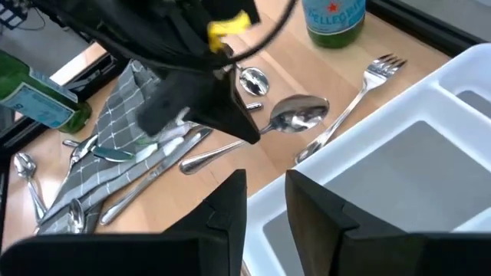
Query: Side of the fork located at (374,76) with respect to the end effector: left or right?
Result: Right, that's it.
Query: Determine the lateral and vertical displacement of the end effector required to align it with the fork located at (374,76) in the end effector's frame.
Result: Go 5.7 inches right and 0.8 inches up.
